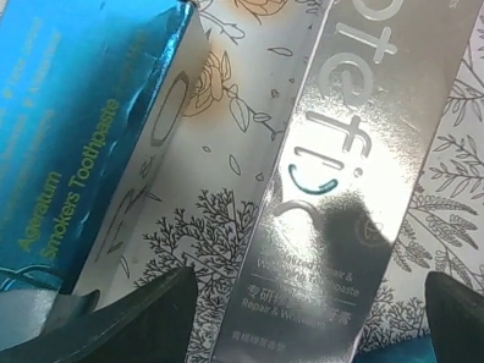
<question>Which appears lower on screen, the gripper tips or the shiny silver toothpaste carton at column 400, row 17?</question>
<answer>The gripper tips are lower in the shot.</answer>
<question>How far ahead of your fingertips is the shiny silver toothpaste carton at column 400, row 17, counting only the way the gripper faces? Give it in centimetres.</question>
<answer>Estimated 4.6 centimetres.</answer>
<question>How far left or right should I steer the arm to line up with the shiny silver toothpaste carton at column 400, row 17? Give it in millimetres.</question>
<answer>25 millimetres to the right, roughly.</answer>
